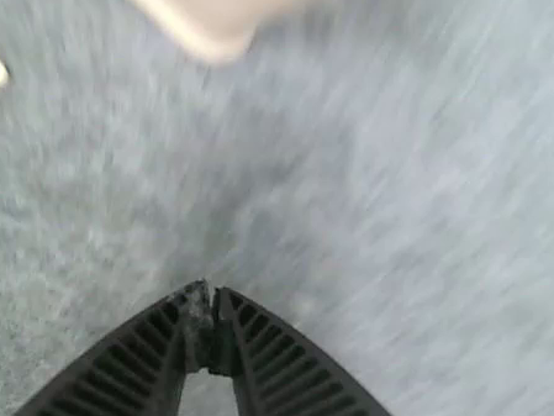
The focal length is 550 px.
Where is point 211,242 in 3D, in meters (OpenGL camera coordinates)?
(-0.023, -0.012, -0.191)

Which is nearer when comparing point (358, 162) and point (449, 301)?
point (358, 162)

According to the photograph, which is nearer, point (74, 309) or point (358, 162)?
point (74, 309)

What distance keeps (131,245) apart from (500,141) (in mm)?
199

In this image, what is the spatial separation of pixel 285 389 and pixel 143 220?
0.096 meters

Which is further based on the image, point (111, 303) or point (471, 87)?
point (471, 87)

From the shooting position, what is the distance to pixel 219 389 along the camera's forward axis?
191 millimetres

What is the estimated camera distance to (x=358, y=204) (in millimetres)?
230

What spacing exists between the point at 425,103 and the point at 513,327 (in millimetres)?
124

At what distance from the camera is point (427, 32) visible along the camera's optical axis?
257 mm

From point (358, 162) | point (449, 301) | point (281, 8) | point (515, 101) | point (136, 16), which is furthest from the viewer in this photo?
point (515, 101)

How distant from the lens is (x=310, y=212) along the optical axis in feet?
0.709

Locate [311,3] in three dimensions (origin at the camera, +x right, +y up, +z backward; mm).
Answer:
(14, 81, -221)

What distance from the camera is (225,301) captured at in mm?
126

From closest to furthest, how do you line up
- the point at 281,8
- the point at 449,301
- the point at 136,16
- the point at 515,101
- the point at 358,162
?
the point at 281,8
the point at 136,16
the point at 358,162
the point at 449,301
the point at 515,101

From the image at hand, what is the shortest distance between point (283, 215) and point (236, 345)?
0.326ft

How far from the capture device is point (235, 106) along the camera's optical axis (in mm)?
201

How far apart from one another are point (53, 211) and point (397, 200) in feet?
0.471

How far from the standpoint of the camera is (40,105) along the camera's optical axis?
0.533 feet

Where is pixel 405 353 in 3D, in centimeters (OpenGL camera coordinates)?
(5.5, -6.3, -24.3)

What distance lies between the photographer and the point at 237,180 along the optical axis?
19.9 centimetres

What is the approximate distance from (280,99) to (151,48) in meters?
0.053

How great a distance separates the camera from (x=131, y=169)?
0.177 m
